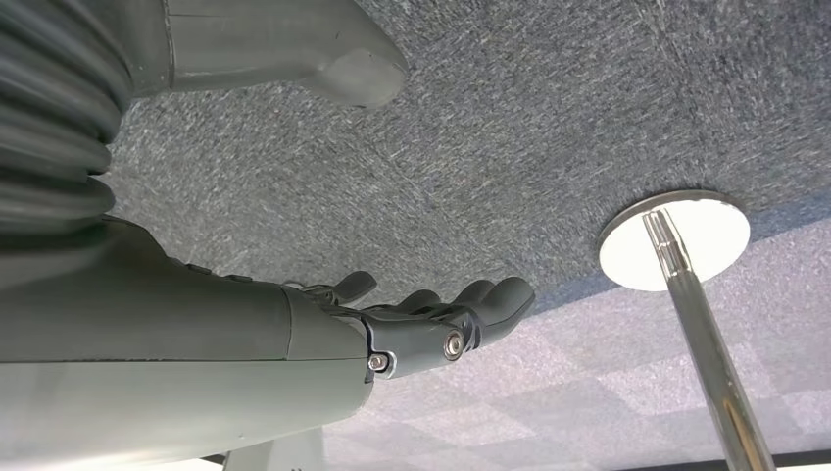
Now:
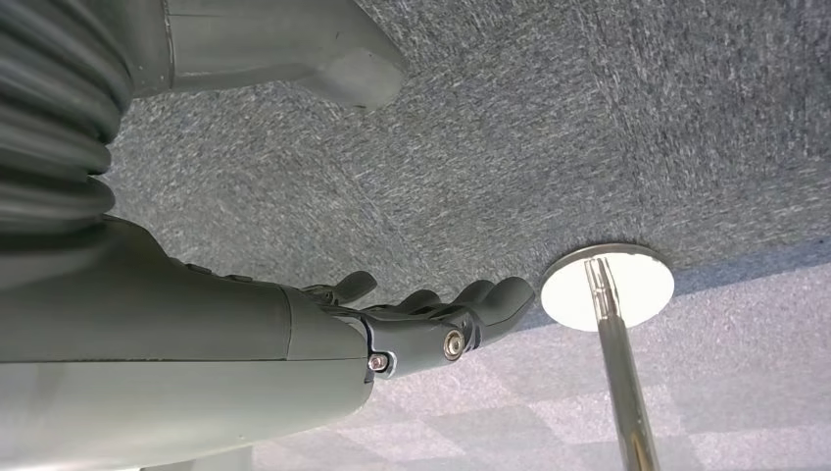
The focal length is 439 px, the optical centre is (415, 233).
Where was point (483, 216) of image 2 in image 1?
[528, 180]
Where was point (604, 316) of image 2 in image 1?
[672, 273]
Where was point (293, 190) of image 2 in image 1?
[331, 180]
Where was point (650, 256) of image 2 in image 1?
[718, 200]
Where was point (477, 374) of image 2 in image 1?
[540, 349]
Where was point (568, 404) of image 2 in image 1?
[641, 373]
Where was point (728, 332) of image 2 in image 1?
[819, 276]
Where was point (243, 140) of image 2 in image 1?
[276, 135]
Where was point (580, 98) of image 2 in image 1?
[621, 33]
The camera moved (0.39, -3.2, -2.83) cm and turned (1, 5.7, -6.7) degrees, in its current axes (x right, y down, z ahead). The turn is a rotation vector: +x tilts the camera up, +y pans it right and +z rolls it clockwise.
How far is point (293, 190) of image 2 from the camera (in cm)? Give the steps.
In image 1: (331, 180)
Lens distortion: small
With the camera's turn undone = (331, 180) rotated by (-1, -5.7, 6.7) degrees = (292, 174)
Disparity in y = 174 - 190 = -16 px
Pixels from centre = 174 - 233 = -59 px
Depth = (focal length · move down - pixels from centre · move ahead) / disparity = (439 · (-3.2) - (-59) · (-2.83)) / (-16) = (-1404.8 - 166.97) / (-16) = -1571.77 / (-16) = 98.2 cm
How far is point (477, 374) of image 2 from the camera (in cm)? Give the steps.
In image 1: (540, 349)
Lens distortion: small
With the camera's turn undone = (540, 349) rotated by (-1, -5.7, 6.7) degrees = (480, 366)
Disparity in y = 366 - 374 = -8 px, too small to triangulate
Depth by eye ≈ 143.0 cm
